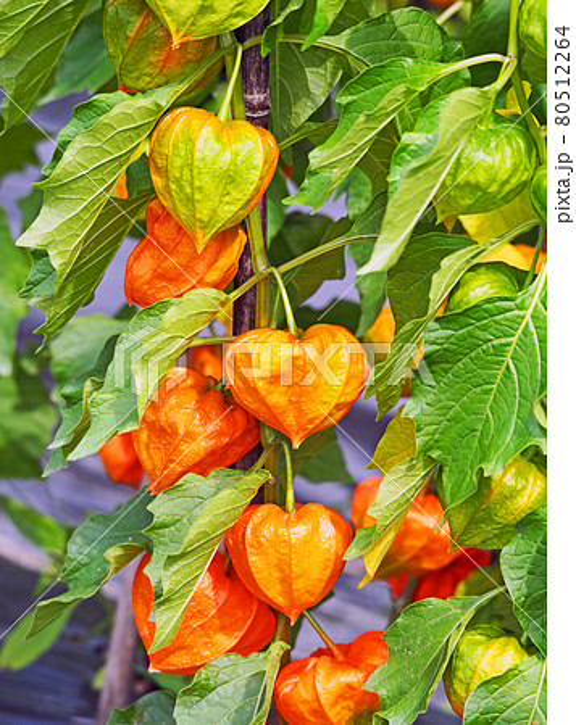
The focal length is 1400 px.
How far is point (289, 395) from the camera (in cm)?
49.1
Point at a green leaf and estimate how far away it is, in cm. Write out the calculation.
Position in the image: (481, 389)
Endpoints: (446, 506), (538, 277)
Apparent size = √((538 - 446)² + (506 - 277)²) = 247 px
Actual size ≈ 8.3 cm
Distance = focal length · actual size / apparent size = 1400 · 8.3 / 247 = 47.0 cm
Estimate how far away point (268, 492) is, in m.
0.543
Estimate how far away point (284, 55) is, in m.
0.551
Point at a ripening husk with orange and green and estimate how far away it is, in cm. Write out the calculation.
Position in the image: (297, 377)
Endpoints: (225, 376), (367, 379)
Apparent size = √((367 - 225)² + (379 - 376)²) = 142 px
Actual size ≈ 5.0 cm
Distance = focal length · actual size / apparent size = 1400 · 5.0 / 142 = 49.3 cm
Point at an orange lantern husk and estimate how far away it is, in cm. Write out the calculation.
Position in the image: (205, 621)
Endpoints: (136, 624), (275, 617)
Apparent size = √((275 - 136)² + (624 - 617)²) = 139 px
Actual size ≈ 5.3 cm
Distance = focal length · actual size / apparent size = 1400 · 5.3 / 139 = 53.4 cm
